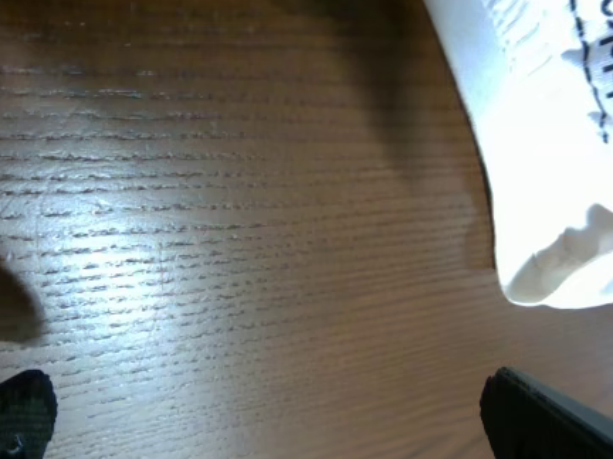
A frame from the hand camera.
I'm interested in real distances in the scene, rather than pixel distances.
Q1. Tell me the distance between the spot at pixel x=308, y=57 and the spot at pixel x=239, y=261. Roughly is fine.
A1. 5 centimeters.

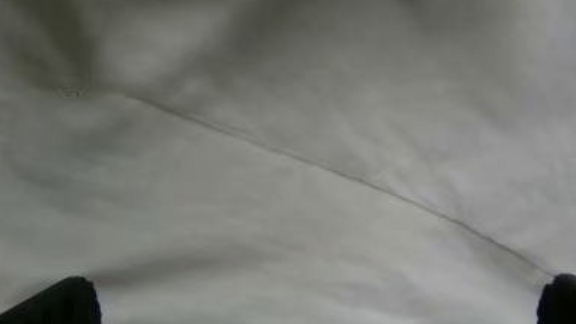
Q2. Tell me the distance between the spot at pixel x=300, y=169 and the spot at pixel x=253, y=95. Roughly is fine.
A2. 3 centimeters.

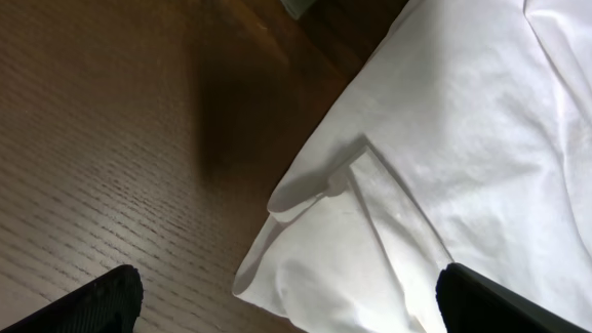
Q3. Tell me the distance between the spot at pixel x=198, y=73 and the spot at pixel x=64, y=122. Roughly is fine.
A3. 7 centimeters.

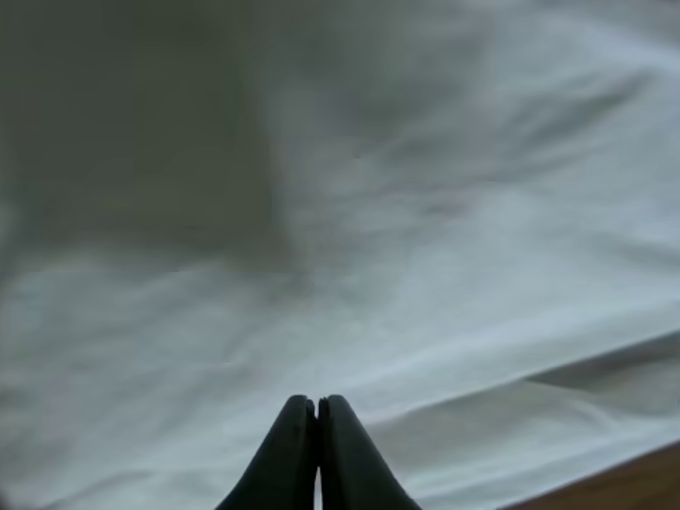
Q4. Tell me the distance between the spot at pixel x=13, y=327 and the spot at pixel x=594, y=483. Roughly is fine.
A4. 26 centimeters.

